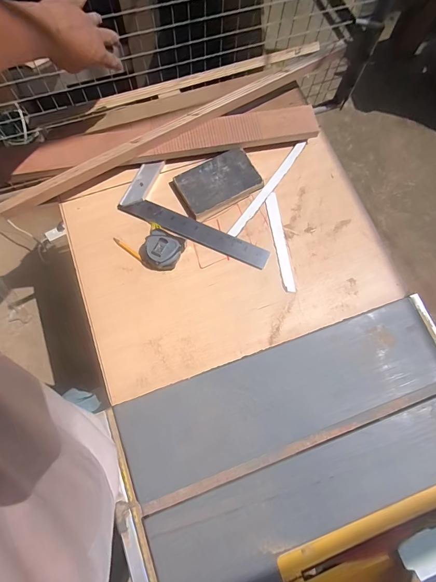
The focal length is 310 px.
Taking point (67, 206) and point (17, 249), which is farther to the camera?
point (17, 249)

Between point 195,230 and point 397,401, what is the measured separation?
0.47 meters

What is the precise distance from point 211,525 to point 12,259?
1.42 metres

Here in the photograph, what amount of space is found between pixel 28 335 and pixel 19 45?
1211 millimetres

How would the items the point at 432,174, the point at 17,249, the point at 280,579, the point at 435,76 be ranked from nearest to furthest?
the point at 280,579, the point at 17,249, the point at 432,174, the point at 435,76

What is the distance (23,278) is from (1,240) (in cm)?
21.1

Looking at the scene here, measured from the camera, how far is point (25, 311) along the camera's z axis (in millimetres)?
1342

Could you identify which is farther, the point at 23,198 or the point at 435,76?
the point at 435,76

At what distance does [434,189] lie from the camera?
164.4 centimetres

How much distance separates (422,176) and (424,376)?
1.54m

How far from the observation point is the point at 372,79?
6.671 ft

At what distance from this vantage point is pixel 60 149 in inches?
24.23

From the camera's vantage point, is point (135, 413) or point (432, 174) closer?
point (135, 413)

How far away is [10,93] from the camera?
1.02 metres

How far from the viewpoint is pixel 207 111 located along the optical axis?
606 millimetres

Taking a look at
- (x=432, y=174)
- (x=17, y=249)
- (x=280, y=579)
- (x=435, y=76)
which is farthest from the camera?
(x=435, y=76)

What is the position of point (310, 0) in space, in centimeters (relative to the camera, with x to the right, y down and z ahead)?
(31.0, -97.7, 105.7)

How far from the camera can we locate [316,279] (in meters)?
0.58

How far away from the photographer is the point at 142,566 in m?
0.47

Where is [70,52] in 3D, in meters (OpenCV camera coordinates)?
(-0.211, -0.342, 0.451)

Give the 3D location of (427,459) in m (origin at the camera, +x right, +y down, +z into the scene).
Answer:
(0.334, 0.268, 0.501)

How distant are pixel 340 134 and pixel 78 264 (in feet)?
5.47

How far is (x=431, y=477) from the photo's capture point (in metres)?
0.49
